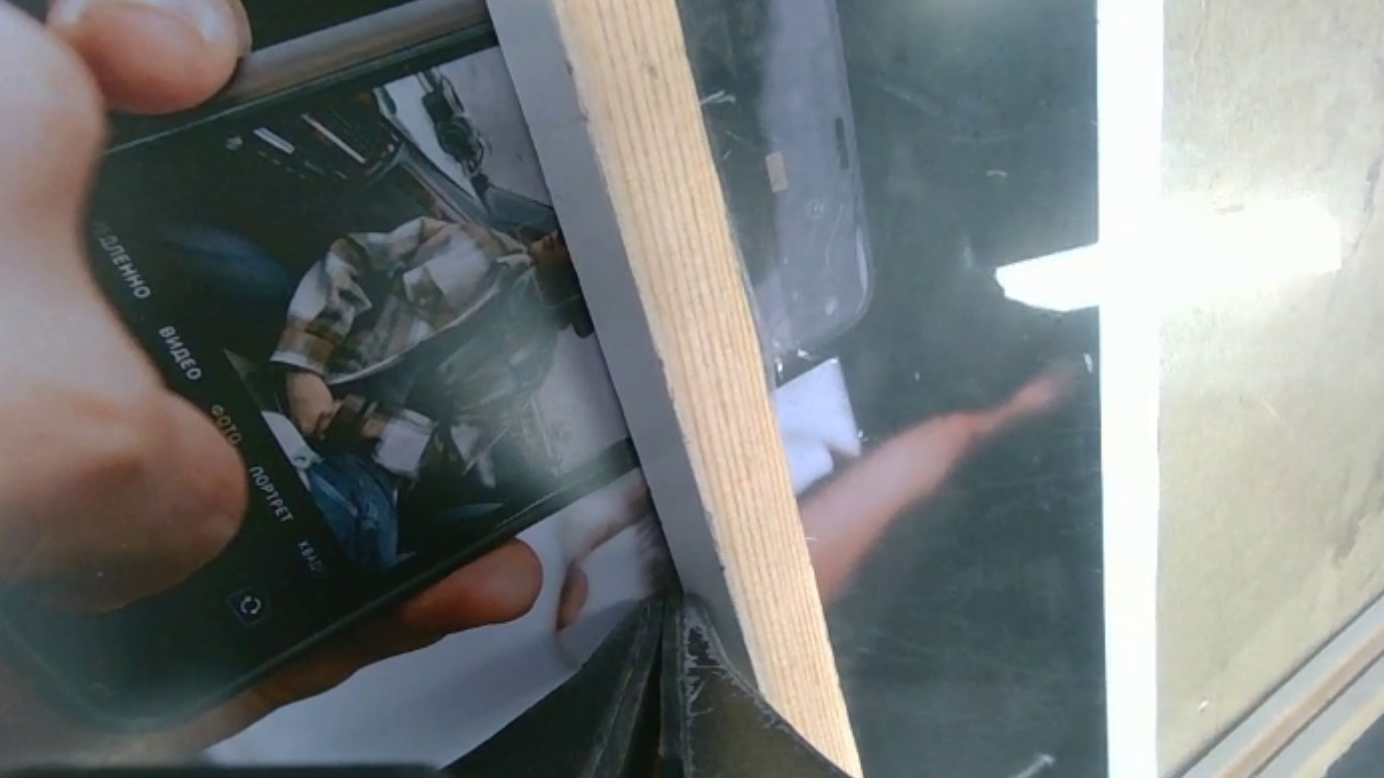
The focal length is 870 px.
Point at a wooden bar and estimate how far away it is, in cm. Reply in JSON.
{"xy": [713, 341], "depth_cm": 13.0}
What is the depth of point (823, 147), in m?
0.140
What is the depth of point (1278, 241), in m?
0.220
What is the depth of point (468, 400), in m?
0.123
